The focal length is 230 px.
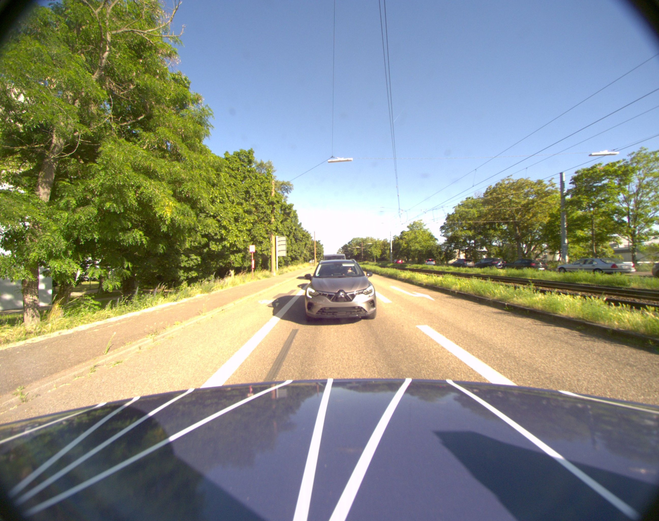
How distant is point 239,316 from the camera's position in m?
7.50

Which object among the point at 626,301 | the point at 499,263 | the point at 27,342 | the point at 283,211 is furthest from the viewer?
the point at 283,211

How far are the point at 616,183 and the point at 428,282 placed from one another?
88.2ft

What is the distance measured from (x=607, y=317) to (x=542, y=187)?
38410 millimetres

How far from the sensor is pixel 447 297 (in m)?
9.53

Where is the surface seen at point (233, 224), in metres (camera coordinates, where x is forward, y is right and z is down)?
(13.34, -5.61, -2.21)

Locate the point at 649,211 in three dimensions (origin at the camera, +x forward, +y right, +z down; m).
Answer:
(25.36, 34.93, -5.68)

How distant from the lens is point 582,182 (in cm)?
2472

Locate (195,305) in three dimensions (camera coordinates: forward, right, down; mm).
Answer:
(9378, -5473, 1700)

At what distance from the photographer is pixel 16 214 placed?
5.13 m

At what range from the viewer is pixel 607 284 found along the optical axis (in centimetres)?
1110

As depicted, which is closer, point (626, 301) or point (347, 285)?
point (347, 285)

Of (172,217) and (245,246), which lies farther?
(245,246)

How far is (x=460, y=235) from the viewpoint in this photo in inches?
1777

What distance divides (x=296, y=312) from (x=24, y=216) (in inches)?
269

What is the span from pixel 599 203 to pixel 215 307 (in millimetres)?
33329

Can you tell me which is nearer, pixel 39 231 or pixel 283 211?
pixel 39 231

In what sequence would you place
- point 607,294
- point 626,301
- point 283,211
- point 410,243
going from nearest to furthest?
point 626,301 < point 607,294 < point 283,211 < point 410,243

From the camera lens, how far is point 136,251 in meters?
8.84

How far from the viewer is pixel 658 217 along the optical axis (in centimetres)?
2356

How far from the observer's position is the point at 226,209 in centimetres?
1307

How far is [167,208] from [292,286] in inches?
426

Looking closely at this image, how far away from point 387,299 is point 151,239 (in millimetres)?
9884
